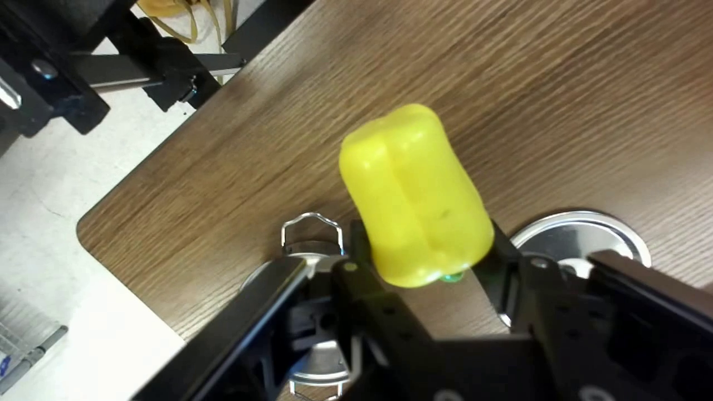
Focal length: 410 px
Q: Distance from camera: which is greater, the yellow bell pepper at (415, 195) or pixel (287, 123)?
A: pixel (287, 123)
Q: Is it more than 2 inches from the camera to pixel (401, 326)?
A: yep
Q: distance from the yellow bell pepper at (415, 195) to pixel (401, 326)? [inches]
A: 2.6
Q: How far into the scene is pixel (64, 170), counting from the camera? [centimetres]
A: 108.9
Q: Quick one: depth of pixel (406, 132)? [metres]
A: 0.149
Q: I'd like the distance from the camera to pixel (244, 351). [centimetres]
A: 8.9
